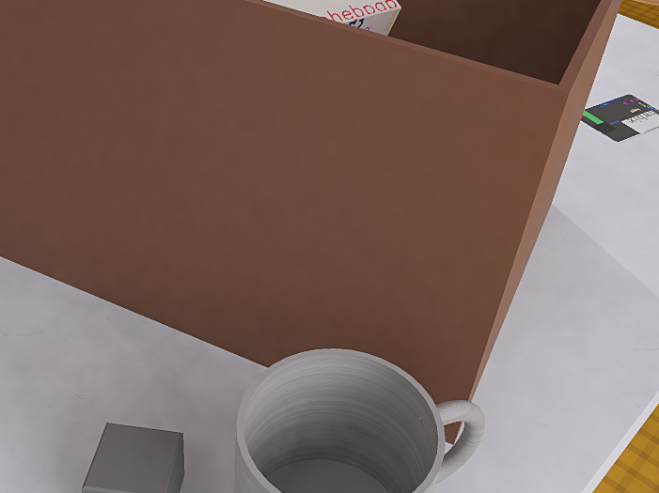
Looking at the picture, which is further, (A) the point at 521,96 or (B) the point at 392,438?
(B) the point at 392,438

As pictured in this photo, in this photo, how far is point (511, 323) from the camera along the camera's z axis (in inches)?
20.65

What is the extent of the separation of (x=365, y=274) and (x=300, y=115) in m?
0.09

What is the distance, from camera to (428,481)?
323 millimetres

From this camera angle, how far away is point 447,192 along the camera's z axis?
13.87 inches

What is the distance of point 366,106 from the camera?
1.131 feet

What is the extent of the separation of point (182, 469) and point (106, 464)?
1.78 inches

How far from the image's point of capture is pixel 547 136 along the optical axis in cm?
31.8

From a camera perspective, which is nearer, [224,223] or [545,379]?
[224,223]

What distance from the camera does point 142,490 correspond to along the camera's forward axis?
1.189 ft

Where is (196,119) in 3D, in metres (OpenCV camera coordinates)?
(-0.064, -0.061, 0.389)

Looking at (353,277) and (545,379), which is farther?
(545,379)

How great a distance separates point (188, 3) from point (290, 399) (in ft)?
0.61

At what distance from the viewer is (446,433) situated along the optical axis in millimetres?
442

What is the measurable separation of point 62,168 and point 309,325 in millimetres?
164

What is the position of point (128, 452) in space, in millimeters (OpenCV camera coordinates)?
(-94, 97, 377)

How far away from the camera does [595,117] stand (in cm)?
74.5
